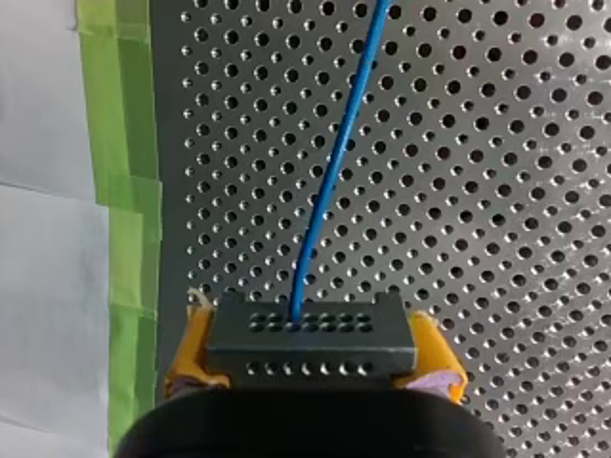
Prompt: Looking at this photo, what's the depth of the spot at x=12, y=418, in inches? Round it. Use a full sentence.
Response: The spot at x=12, y=418 lies at roughly 21 inches from the camera.

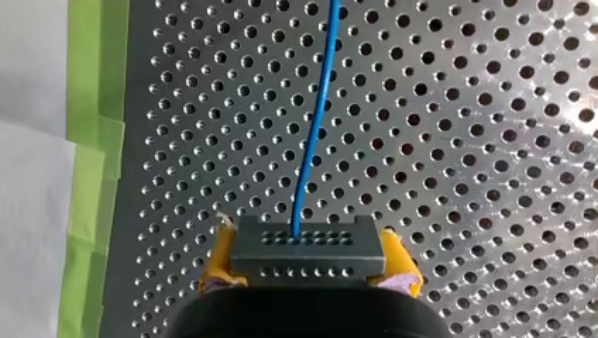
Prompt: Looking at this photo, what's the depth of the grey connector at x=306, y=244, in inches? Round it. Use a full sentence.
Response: The grey connector at x=306, y=244 lies at roughly 4 inches from the camera.

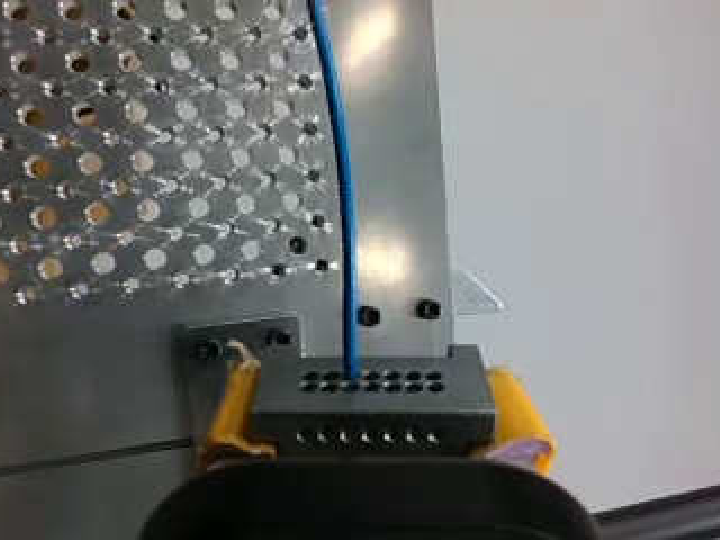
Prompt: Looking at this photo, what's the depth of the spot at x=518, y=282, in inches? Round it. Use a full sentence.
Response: The spot at x=518, y=282 lies at roughly 14 inches from the camera.

